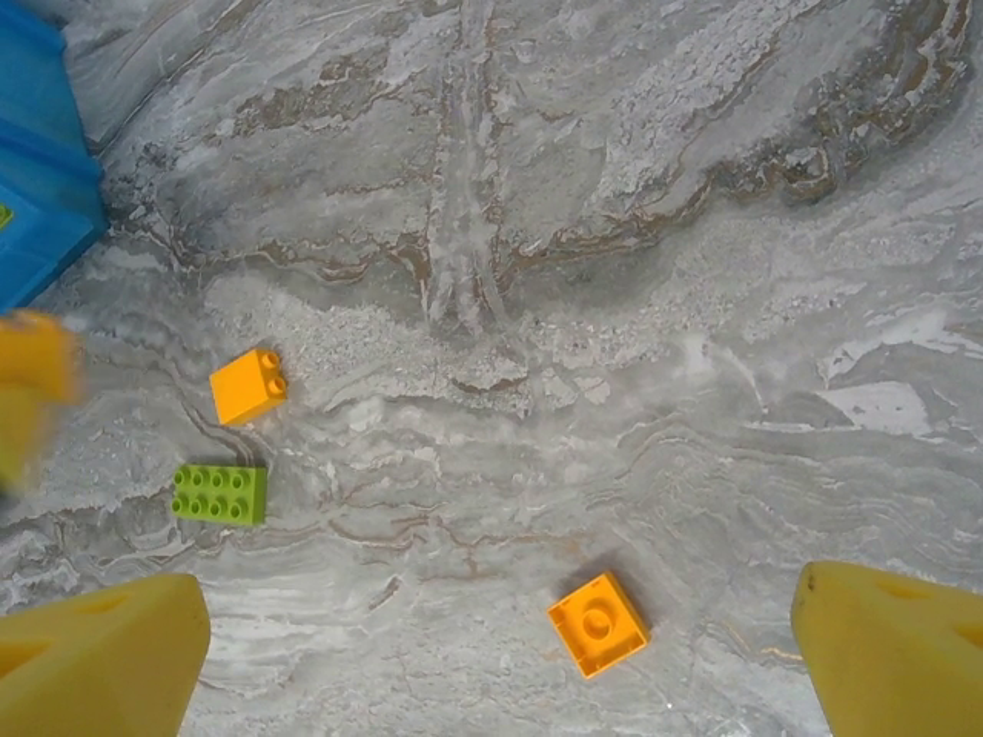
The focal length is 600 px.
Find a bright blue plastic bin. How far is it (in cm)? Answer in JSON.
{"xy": [52, 218], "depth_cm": 38.1}
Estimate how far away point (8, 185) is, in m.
0.365
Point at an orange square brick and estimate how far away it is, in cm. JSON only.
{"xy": [248, 387], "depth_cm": 33.7}
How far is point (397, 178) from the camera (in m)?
0.330
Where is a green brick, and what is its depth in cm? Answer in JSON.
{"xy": [226, 495], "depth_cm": 34.1}
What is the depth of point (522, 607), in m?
0.272
